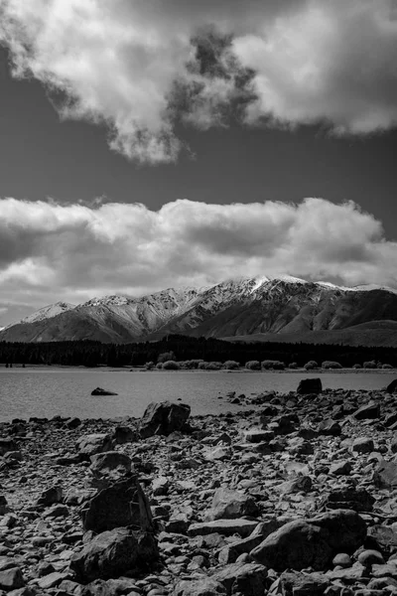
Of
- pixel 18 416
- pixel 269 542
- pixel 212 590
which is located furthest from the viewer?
pixel 18 416

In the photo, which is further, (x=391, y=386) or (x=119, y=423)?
(x=391, y=386)

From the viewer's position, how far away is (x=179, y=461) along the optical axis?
60.3 feet

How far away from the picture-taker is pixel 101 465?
16391 millimetres

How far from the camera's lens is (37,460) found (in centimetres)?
2016

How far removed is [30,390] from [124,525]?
242 ft

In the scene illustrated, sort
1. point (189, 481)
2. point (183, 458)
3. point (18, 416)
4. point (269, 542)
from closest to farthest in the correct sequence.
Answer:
point (269, 542), point (189, 481), point (183, 458), point (18, 416)

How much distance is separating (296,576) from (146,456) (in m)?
14.0

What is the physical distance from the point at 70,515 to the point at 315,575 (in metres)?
6.77

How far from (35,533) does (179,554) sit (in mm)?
3545

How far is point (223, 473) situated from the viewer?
1580 cm

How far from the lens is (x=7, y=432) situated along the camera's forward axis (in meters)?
29.9

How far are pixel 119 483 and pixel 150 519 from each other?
0.96 m

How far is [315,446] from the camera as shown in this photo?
20188 mm

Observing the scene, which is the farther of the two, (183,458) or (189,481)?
(183,458)

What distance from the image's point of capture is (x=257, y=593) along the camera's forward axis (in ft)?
23.2

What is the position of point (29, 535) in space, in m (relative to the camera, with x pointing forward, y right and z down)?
(10.38, -3.65, 5.13)

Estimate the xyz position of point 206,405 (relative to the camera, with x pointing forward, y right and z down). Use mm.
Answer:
(54094, 949, 12113)

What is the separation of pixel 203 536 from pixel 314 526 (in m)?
2.42

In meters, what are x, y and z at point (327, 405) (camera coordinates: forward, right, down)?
(42.06, 11.24, 9.42)

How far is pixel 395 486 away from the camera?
12445 millimetres

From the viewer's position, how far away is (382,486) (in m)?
12.5
